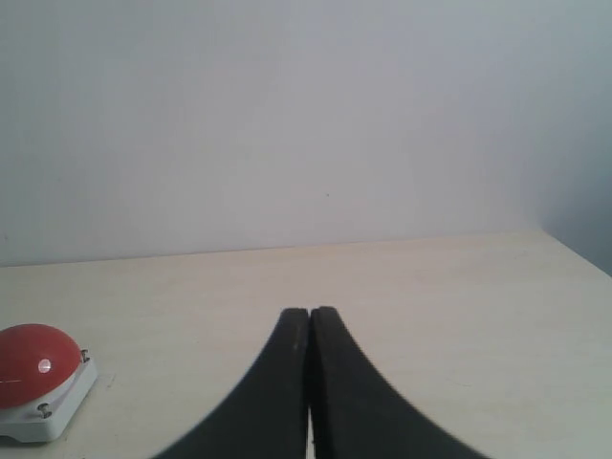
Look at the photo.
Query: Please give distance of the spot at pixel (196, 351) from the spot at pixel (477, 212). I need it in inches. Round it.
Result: 18 inches.
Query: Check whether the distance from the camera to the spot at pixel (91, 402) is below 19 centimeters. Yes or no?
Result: No.
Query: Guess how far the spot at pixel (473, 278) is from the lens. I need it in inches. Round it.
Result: 23 inches.
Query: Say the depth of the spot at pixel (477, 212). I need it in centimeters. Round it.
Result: 70 centimeters.
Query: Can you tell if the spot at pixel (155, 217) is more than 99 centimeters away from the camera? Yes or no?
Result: No.
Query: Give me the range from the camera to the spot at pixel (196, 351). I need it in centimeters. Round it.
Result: 48 centimeters.
